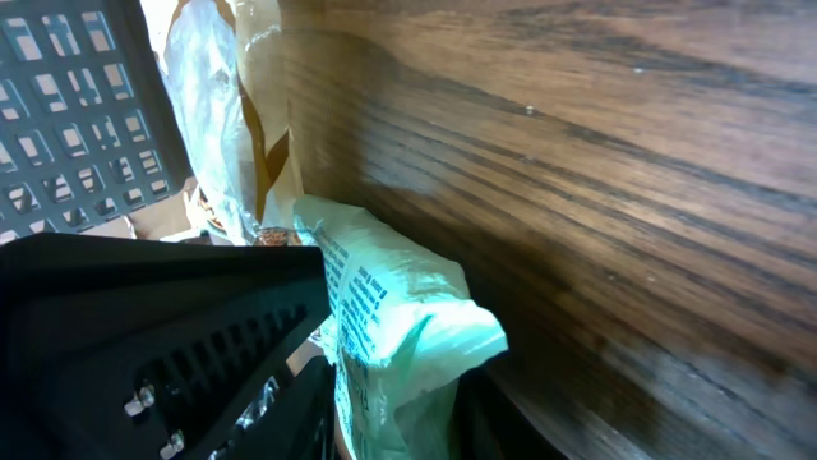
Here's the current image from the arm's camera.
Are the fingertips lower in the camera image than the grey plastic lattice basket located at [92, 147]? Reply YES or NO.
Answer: YES.
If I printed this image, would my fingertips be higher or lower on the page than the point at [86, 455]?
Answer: Higher.
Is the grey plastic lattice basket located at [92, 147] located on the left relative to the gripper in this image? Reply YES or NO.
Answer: YES.
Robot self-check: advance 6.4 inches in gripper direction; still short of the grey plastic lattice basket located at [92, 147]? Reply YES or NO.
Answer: YES.
